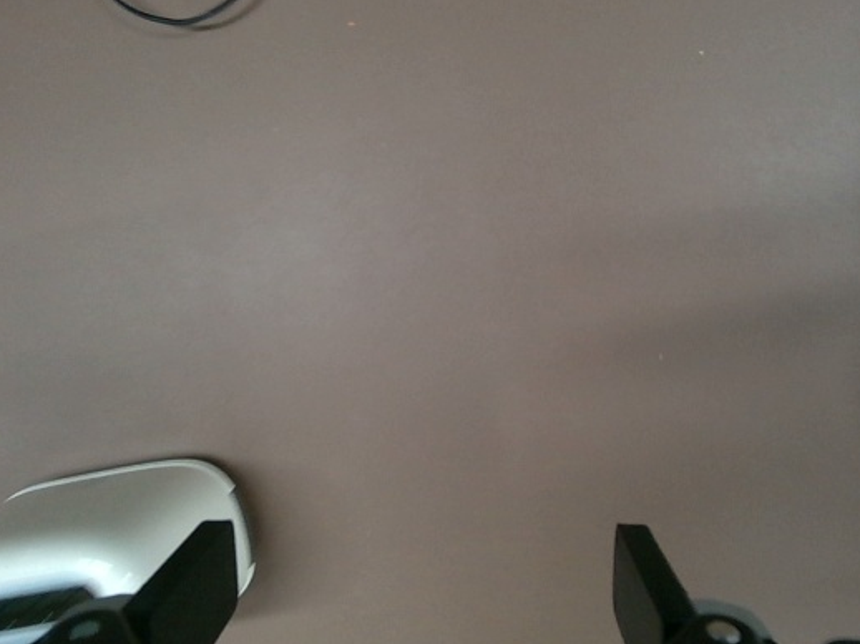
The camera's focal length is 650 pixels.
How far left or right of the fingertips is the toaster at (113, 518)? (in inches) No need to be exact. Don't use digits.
left: nine inches
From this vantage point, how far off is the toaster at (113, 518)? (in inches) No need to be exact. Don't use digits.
eighteen inches
